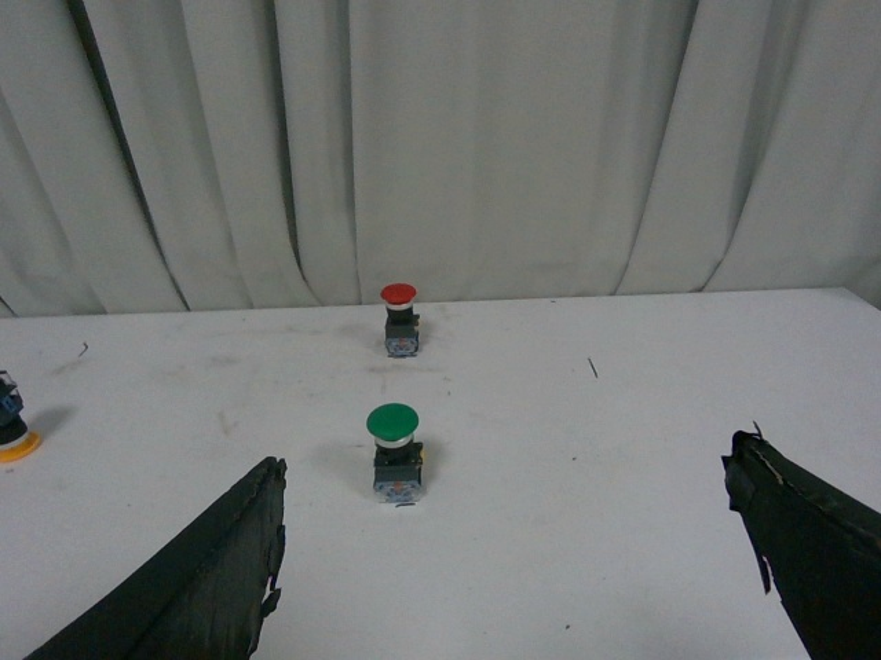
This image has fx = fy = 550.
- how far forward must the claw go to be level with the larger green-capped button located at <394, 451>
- I'd say 8.9 inches.
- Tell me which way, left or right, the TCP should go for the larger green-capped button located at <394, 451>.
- Hmm, left.
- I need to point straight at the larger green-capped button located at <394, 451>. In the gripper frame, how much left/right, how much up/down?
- You'd move 1.7 inches to the left and 7.9 inches down.
